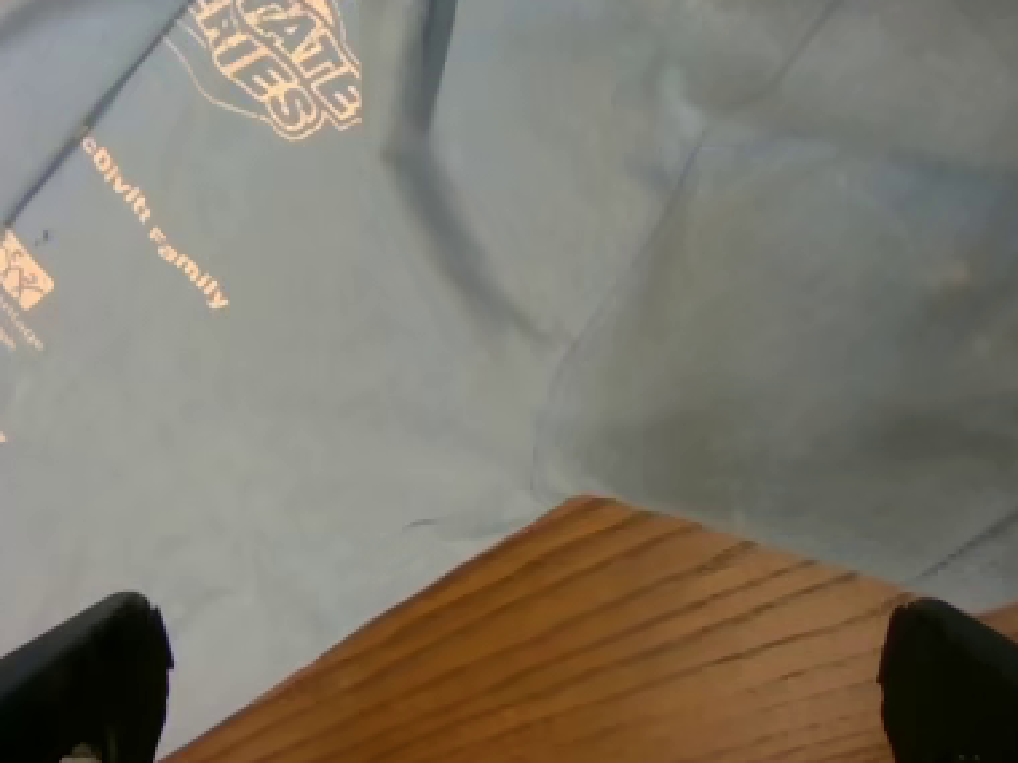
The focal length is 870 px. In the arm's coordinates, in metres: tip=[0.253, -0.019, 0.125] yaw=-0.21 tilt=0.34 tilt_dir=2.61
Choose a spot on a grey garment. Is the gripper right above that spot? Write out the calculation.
Grey garment: pixel (826, 231)
Spot straight below the gripper: (697, 300)
Offset right in the image ≈ 0.028 m
Offset up in the image ≈ 0.020 m
Image right, in the arm's axes = (cos(yaw), sin(yaw)) = (cos(-0.21), sin(-0.21)) = (0.978, -0.208)
Image up, in the arm's axes = (-sin(yaw), cos(yaw)) = (0.208, 0.978)
Move = offset right × image right + offset up × image up = 0.028 × (0.978, -0.208) + 0.020 × (0.208, 0.978) = (0.032, 0.014) m
New position = tip + move = (0.253, -0.019) + (0.032, 0.014) = (0.285, -0.005) m
Length of the move = √(0.032² + 0.014²) = 0.035 m
Lined up (within 0.02 m)? 0.035 ≥ 0.02, so no
